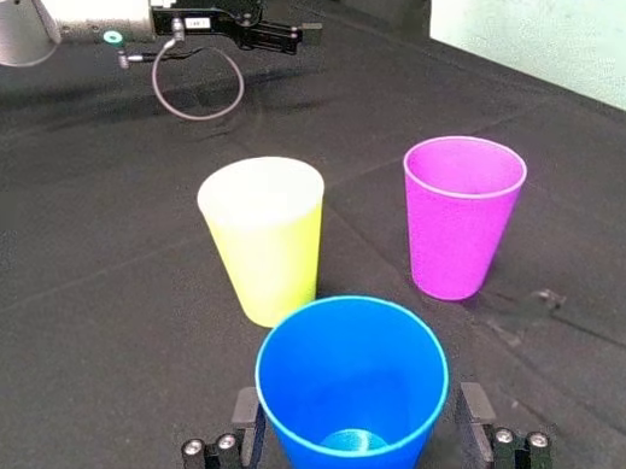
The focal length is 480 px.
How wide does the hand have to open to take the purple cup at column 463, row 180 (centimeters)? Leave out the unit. 5.2
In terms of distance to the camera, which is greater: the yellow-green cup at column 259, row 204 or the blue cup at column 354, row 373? yellow-green cup
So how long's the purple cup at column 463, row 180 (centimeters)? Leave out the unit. 9.5
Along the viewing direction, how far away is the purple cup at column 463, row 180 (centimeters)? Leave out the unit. 29.0
